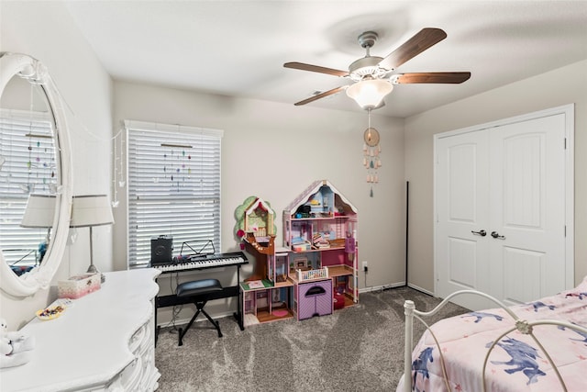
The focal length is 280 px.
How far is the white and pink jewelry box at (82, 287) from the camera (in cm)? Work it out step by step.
Edge pixels: (57, 292), (101, 281)
Physical span ≈ 24.8 cm
Apparent span = √((101 - 57)² + (292 - 281)²) = 45 px
Depth = focal length × physical span / apparent span = 280 × 24.8 / 45 = 154.3 cm
